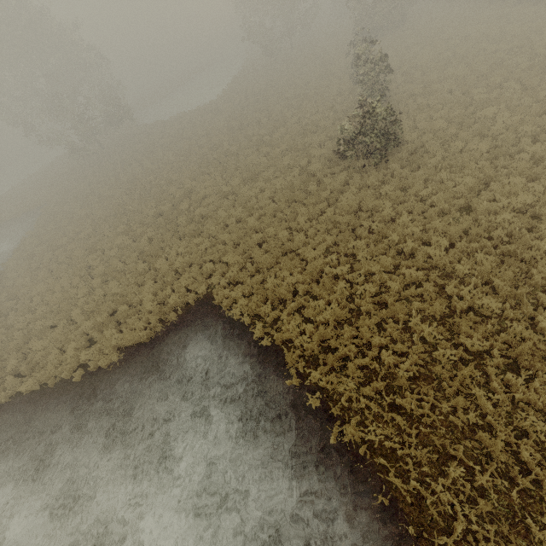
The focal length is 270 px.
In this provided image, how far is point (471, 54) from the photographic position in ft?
60.5

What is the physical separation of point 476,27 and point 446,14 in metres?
7.41

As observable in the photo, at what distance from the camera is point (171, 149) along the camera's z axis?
92.5ft

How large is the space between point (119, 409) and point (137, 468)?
7.67 feet

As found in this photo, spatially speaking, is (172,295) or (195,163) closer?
(172,295)

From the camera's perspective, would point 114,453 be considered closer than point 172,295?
Yes

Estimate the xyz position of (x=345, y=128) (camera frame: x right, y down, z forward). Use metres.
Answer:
(3.51, -6.96, 13.14)

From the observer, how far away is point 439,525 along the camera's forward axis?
546 cm

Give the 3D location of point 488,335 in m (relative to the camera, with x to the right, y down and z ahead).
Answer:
(5.71, 1.66, 7.23)

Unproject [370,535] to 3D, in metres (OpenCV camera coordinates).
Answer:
(2.06, 5.53, 5.75)

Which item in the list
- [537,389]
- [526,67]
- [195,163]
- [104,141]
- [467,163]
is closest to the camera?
[537,389]

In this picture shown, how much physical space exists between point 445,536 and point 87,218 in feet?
92.2

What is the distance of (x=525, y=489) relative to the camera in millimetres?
5395

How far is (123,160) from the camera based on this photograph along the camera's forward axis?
31.2m

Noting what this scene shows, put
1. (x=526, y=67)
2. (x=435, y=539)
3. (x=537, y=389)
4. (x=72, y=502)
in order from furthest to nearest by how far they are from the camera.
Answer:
(x=526, y=67), (x=72, y=502), (x=537, y=389), (x=435, y=539)

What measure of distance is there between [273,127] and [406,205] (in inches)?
604

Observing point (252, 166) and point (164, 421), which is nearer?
point (164, 421)

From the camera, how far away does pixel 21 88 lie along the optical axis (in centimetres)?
3212

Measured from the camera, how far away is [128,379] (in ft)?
35.1

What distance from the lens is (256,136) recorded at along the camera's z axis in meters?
21.5

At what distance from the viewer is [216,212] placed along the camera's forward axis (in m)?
16.6

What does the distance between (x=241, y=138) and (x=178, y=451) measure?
2243cm
